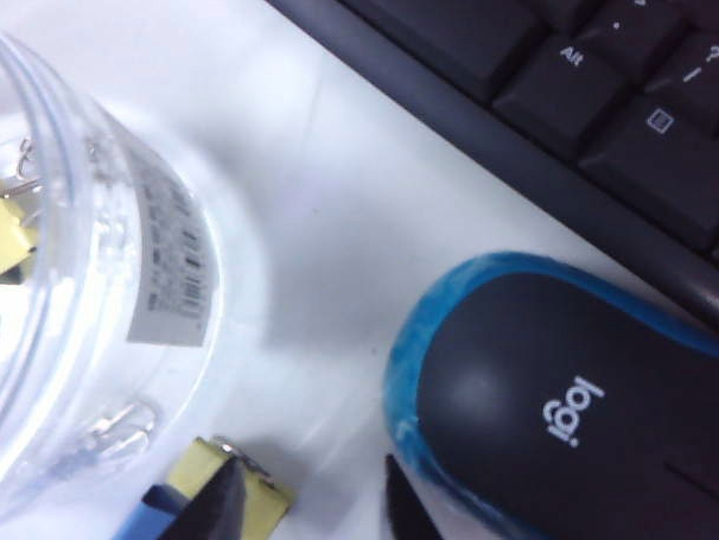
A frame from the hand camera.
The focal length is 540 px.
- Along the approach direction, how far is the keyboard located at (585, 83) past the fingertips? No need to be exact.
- 6 centimeters in the pointing direction.
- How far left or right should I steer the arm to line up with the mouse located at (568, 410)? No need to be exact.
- Should be 4 centimeters right.
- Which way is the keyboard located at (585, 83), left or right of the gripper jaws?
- Right, I think.
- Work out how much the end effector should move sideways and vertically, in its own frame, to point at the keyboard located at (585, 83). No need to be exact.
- It's 6 centimeters right and 5 centimeters up in the gripper's frame.
